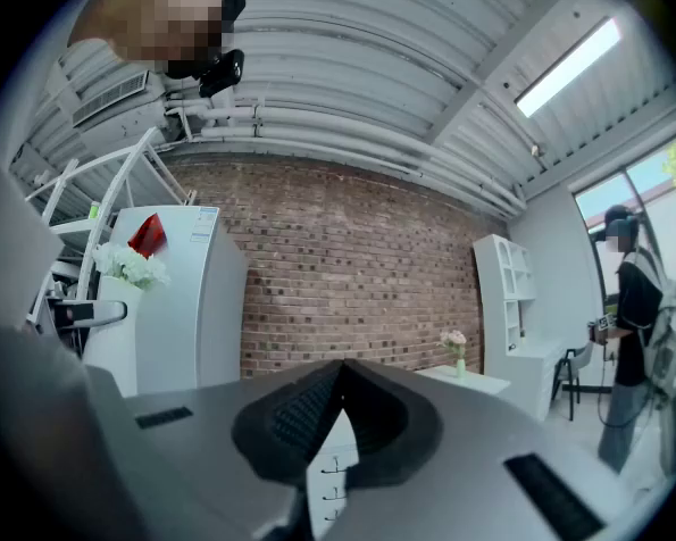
Say whether the spot at (386, 324) is located less than 0.65 metres from the camera that shot this. True or false?

False.

What's the depth of the spot at (299, 196) in this frame?

About 1.30 metres.

Looking at this photo, what's the depth of the spot at (213, 198)?

About 1.13 metres.

How far do you reckon the spot at (302, 256) is from the spot at (473, 324)?

About 1.73 metres.

The spot at (485, 321) — depth?

About 1.34 metres.

Ranking the spot at (302, 256) and the spot at (473, 324) by distance from the camera, which comes out farther?

The spot at (473, 324).

Length of the straight line joining the spot at (213, 198) and the spot at (317, 275)?

About 1.03 metres.

distance from camera to the spot at (317, 275)?

About 1.18 metres.

